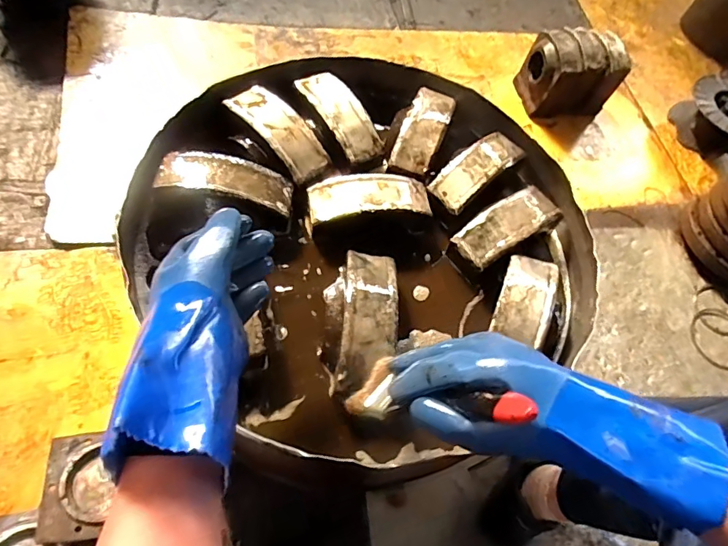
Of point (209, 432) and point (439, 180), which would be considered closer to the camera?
point (209, 432)

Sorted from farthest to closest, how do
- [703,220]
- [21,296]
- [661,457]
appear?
[703,220] → [21,296] → [661,457]

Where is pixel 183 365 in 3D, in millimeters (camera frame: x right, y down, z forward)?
(-116, 59, 307)

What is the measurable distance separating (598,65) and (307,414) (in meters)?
1.167

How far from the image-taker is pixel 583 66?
119.9 centimetres

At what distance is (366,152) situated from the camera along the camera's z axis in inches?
26.18

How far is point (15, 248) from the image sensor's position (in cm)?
97.4

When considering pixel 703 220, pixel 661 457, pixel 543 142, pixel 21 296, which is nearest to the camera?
pixel 661 457

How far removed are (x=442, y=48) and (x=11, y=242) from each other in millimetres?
1220

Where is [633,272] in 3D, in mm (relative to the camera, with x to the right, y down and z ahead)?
(600, -2, 1067)

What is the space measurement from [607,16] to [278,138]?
1.519 metres

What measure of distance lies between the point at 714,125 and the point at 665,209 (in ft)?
1.209

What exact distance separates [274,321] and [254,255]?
133mm

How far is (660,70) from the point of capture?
148.7cm

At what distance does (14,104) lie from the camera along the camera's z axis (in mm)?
1143

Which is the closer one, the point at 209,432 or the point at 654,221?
the point at 209,432

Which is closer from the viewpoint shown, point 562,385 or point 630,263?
point 562,385

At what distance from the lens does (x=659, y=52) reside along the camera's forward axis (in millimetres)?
1525

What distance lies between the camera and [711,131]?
51.75 inches

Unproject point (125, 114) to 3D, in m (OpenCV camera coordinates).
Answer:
(-0.583, -0.388, 1.172)

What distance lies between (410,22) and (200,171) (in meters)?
1.153

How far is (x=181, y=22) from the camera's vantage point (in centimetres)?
130.9

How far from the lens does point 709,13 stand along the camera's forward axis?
62.13 inches
